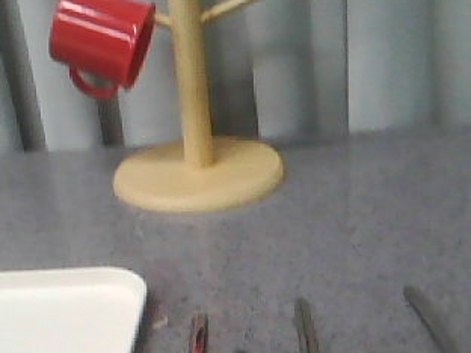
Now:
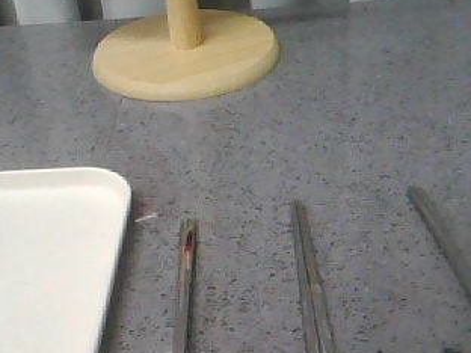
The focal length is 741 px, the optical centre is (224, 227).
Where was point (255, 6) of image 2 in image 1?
[263, 134]
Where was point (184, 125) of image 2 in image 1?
[197, 234]
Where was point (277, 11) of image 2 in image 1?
[283, 138]
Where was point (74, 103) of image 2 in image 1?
[96, 215]
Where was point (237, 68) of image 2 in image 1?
[246, 185]
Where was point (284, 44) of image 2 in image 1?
[289, 165]
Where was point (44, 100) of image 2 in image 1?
[68, 213]
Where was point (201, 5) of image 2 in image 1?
[214, 132]
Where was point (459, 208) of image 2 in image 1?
[452, 306]
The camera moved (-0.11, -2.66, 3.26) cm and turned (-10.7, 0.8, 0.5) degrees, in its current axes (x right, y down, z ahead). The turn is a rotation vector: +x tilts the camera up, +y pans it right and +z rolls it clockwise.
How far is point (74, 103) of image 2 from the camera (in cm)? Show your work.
In image 1: (96, 215)
Lens distortion: small
With the camera's turn undone = (96, 215) rotated by (10.7, -0.8, -0.5) degrees = (82, 76)
Shift in y = 76 − 103 = -27 px
Pixels from centre = 76 − 227 = -151 px
Depth = (focal length × move down − pixels from centre × move ahead) / shift = (741 × (-2.66) − (-151) × 3.26) / (-27) = (-1971.06 − (-492.26)) / (-27) = -1478.8 / (-27) = 54.8 cm
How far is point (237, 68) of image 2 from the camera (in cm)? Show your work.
In image 1: (246, 185)
Lens distortion: small
With the camera's turn undone = (246, 185) rotated by (10.7, -0.8, -0.5) degrees = (235, 43)
Shift in y = 43 − 68 = -25 px
Pixels from centre = 43 − 227 = -184 px
Depth = (focal length × move down − pixels from centre × move ahead) / shift = (741 × (-2.66) − (-184) × 3.26) / (-25) = (-1971.06 − (-599.84)) / (-25) = -1371.22 / (-25) = 54.8 cm
